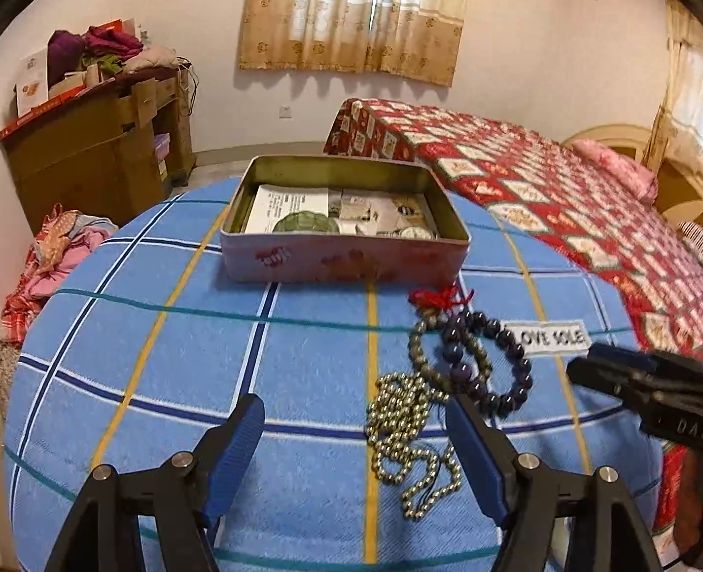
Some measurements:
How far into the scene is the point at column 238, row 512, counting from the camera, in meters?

0.11

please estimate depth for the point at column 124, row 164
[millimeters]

775

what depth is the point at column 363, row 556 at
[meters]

0.10

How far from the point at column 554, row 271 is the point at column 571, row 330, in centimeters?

8

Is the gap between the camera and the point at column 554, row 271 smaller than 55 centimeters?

yes

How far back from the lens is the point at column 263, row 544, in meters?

0.10

